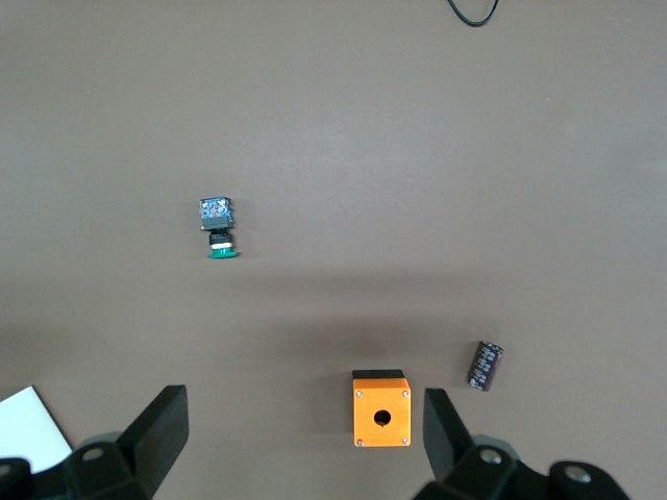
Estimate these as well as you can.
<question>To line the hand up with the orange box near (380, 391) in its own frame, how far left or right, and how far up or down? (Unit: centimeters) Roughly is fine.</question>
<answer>Right 7 centimeters, down 16 centimeters</answer>
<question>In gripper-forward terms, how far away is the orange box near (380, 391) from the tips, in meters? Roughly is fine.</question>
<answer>About 0.33 meters</answer>
